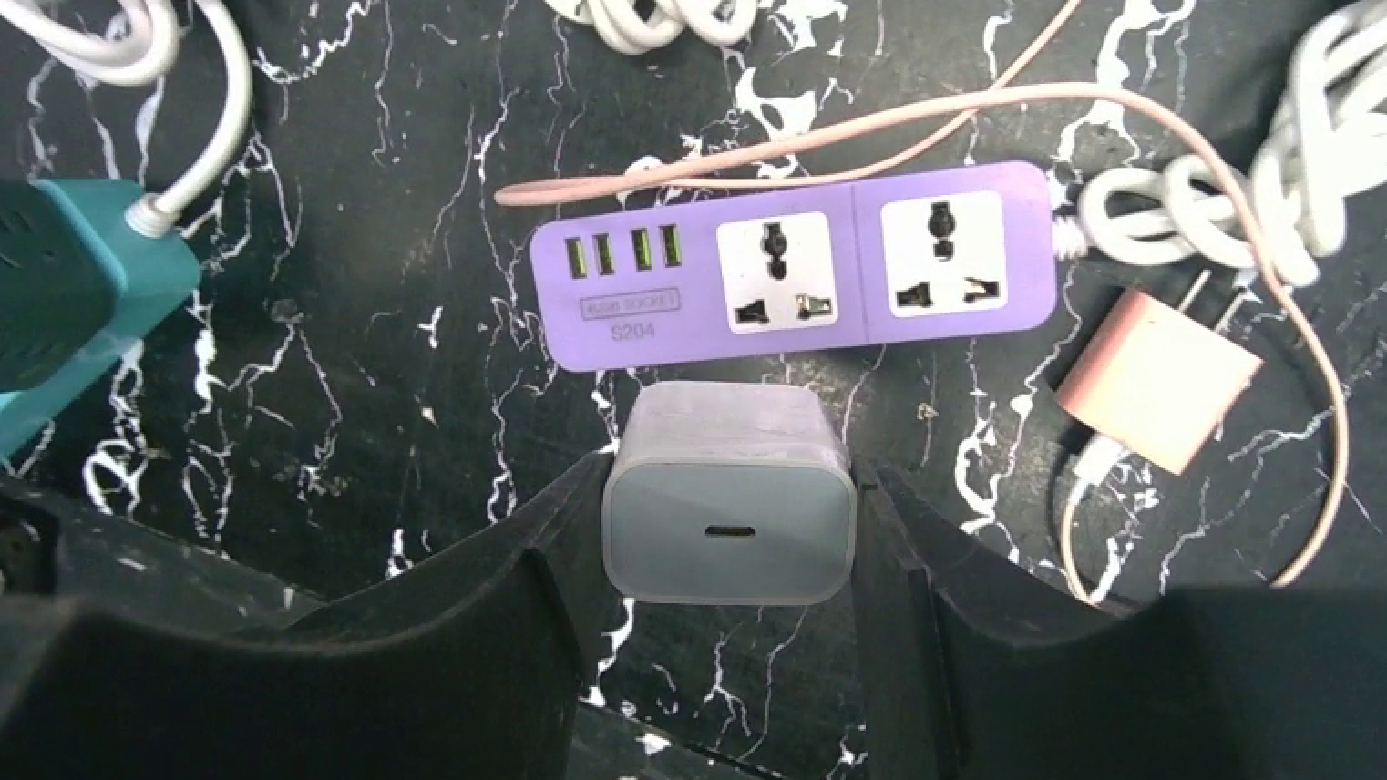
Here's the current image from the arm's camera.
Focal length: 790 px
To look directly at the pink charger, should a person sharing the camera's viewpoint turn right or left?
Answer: right
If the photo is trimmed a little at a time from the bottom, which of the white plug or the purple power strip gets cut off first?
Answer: the white plug
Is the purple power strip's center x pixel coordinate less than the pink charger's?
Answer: yes
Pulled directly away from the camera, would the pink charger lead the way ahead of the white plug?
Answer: yes
